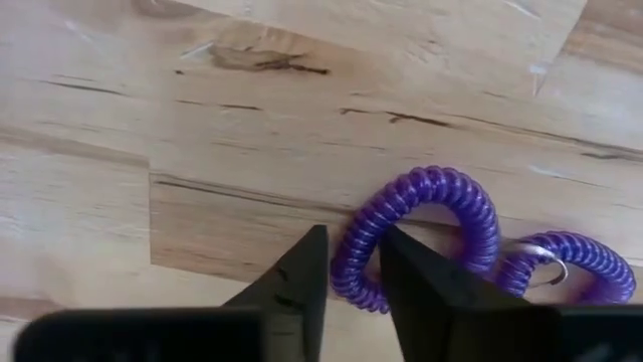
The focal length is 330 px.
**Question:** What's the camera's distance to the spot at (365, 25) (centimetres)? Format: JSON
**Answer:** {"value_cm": 7.9}

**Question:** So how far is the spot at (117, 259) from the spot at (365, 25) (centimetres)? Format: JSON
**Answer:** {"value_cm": 11.5}

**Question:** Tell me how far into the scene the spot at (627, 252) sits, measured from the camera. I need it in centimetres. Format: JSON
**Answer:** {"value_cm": 10.8}

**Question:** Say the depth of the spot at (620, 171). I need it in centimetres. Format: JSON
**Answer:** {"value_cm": 9.5}

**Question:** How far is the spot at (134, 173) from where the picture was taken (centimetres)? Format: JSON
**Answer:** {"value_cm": 10.0}

